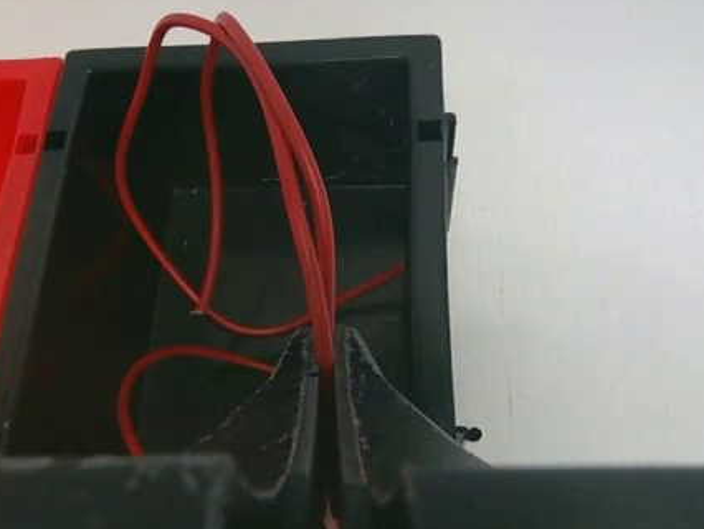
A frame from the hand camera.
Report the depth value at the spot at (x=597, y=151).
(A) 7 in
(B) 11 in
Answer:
B
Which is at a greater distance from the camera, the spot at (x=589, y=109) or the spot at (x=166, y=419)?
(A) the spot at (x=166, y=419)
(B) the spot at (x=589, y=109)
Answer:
B
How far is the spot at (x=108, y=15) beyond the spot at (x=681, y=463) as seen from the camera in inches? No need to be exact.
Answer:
4 in
